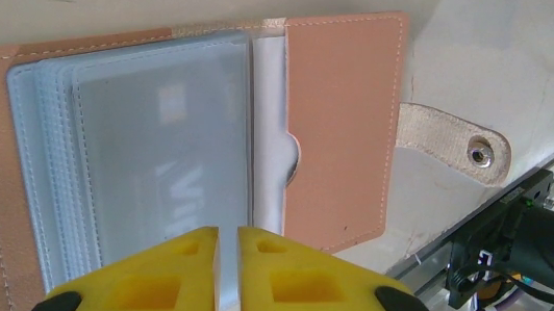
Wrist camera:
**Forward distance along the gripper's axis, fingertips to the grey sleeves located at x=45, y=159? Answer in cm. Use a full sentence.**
In the pointing direction, the distance still to close between the jaws and the grey sleeves located at x=45, y=159 is 1.5cm.

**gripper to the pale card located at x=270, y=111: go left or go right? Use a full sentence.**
The pale card located at x=270, y=111 lies to the gripper's right.

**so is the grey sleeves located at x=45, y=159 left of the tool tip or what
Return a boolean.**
True

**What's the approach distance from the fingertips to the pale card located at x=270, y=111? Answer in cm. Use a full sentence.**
Projected onto the approach axis, the distance from the fingertips to the pale card located at x=270, y=111 comes to 5.8cm.

